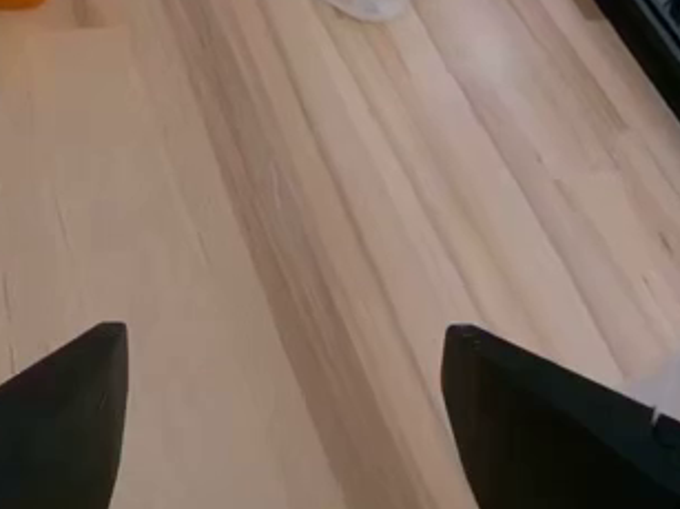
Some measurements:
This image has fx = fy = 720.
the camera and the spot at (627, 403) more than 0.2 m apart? no
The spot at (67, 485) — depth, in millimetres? around 74 mm
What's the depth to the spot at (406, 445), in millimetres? around 273 mm
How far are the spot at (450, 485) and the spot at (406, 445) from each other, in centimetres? around 2.1 cm
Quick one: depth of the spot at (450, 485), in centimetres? around 27.2 cm
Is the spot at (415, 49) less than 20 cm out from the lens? no
